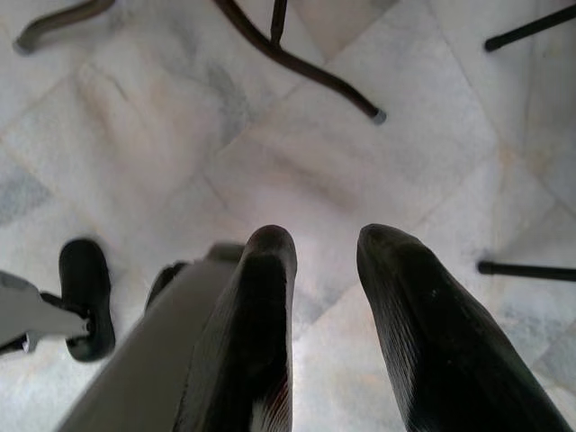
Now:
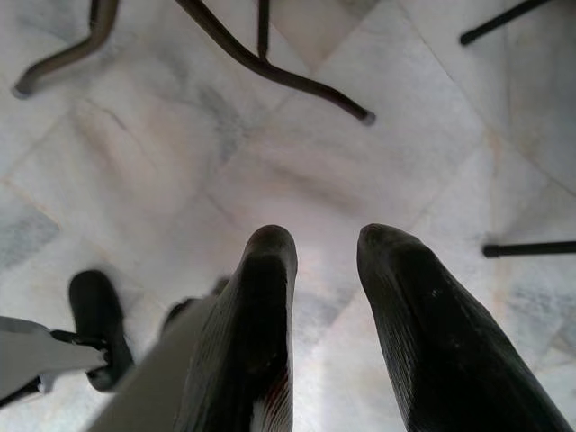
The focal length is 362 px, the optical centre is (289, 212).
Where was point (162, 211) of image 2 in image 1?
[156, 188]
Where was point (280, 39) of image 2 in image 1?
[297, 23]
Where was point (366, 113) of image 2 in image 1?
[377, 112]
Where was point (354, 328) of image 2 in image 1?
[337, 328]
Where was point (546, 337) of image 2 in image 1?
[530, 359]
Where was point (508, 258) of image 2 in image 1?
[503, 277]
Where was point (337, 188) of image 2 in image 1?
[338, 185]
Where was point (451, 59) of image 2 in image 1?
[472, 65]
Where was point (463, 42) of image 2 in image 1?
[487, 48]
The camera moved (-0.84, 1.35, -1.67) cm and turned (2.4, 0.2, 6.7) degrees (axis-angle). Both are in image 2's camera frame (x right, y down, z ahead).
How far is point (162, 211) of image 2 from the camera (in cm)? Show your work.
Match in image 1: (156, 188)
Lens distortion: small
Without the rotation = (156, 188) rotated by (-2.4, -0.2, -6.7) degrees = (154, 219)
Parallax in x = 154 - 162 = -8 px, too small to triangulate
Depth by eye ≈ 64.3 cm
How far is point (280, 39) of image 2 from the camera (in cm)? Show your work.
Match in image 1: (297, 23)
Lens distortion: small
Without the rotation = (297, 23) rotated by (-2.4, -0.2, -6.7) degrees = (275, 42)
Parallax in x = 275 - 280 = -5 px, too small to triangulate
Depth by eye ≈ 69.4 cm
